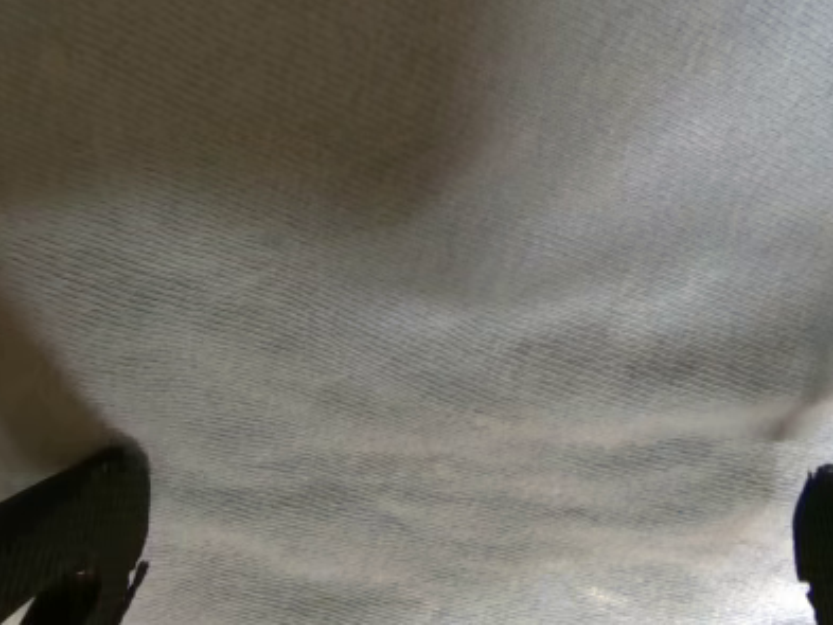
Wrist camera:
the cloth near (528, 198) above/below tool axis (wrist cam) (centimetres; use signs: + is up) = 4.1
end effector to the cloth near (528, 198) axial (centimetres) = 0.5
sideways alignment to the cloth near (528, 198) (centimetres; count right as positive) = 0.7
